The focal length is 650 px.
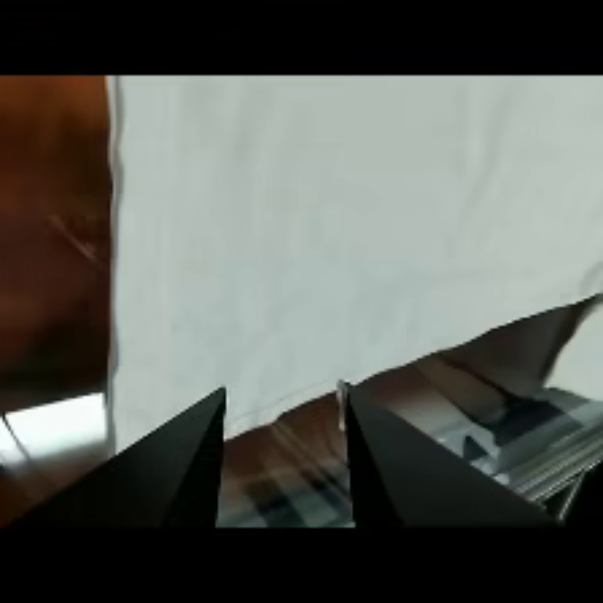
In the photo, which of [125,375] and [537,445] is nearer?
[125,375]

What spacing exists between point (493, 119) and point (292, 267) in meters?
0.139

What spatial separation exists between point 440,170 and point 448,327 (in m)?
0.123

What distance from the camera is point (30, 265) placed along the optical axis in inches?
8.99

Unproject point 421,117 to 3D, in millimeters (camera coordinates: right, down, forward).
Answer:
(67, -93, 308)

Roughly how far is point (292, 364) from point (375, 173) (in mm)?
108

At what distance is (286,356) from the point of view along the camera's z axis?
13.33 inches

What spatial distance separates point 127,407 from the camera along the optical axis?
0.290 metres

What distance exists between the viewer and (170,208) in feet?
0.823

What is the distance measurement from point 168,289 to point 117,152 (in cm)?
6.5

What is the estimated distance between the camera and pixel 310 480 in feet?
1.366

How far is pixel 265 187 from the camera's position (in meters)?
0.273

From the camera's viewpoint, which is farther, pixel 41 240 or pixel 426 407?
pixel 426 407

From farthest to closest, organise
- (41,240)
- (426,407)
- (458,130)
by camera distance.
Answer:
(426,407)
(458,130)
(41,240)

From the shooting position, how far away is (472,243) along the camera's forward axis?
1.279ft

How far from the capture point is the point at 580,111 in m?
0.386

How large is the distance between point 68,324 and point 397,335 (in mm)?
208

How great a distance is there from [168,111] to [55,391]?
0.121m

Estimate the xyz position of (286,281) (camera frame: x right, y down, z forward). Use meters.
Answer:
(0.003, -0.014, 0.310)

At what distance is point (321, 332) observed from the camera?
346 millimetres

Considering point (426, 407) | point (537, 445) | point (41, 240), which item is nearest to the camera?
point (41, 240)

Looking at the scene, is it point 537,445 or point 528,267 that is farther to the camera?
point 537,445

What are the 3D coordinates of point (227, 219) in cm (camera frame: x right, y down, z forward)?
(-2.2, -3.8, 27.0)
